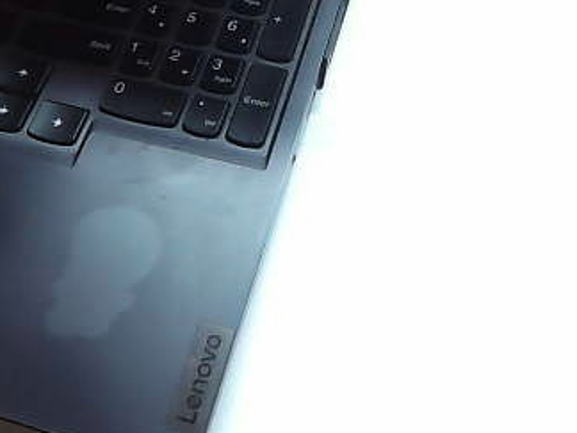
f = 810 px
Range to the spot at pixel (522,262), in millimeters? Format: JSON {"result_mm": 276}
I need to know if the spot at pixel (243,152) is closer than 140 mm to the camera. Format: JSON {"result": false}
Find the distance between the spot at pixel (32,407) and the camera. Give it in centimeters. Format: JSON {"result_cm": 23.2}
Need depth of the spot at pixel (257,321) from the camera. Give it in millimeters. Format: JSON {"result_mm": 265}
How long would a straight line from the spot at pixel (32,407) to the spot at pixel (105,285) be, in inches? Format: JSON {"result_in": 1.6}
